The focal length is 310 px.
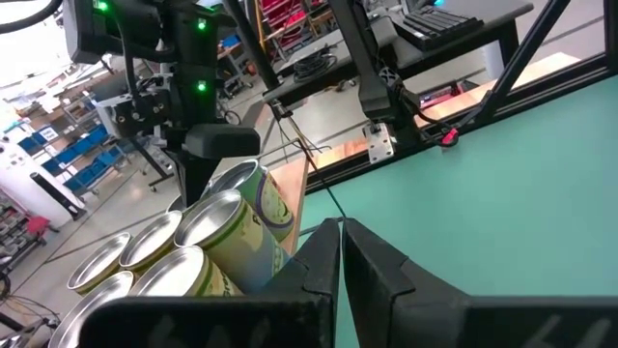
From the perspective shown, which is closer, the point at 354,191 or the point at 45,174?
the point at 354,191

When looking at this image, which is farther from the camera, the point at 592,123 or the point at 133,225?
the point at 133,225

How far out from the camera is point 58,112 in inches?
172.90

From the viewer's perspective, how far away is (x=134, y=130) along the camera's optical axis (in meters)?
0.277

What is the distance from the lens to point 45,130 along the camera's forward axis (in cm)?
433.9

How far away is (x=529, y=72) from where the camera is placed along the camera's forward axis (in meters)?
0.641

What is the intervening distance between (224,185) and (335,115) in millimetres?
2992

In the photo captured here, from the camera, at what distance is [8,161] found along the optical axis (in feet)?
13.612

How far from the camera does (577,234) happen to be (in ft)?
1.134

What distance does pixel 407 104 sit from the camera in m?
0.565

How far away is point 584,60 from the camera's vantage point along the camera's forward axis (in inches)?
22.23

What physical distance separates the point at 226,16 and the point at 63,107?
5402mm

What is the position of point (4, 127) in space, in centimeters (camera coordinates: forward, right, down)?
(406.8, -403.3, -65.3)

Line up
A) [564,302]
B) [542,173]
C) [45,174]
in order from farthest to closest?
[45,174] → [542,173] → [564,302]

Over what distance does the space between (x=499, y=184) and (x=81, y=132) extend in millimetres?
5592

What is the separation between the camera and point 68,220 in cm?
462.8

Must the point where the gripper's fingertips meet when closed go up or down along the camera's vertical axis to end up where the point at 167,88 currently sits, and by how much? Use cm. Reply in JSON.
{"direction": "up", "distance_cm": 10.2}

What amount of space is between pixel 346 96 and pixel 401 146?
3049 millimetres

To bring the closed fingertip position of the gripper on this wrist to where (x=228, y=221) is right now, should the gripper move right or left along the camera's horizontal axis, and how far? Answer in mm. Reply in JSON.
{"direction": "left", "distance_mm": 73}

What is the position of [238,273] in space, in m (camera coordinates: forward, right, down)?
(0.247, -0.058, 0.076)

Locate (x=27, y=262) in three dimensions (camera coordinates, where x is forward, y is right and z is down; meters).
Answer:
(4.285, -3.933, 1.183)

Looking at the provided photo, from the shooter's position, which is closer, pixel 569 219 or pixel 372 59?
pixel 569 219

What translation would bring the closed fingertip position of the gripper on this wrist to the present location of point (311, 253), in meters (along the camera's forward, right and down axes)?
(-0.033, -0.010, 0.000)

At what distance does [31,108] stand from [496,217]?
564.2cm

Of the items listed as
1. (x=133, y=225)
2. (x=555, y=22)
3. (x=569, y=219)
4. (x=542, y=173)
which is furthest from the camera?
(x=133, y=225)

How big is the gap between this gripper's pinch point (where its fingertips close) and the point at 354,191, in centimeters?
51.1

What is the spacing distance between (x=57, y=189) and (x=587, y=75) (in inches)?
225.27
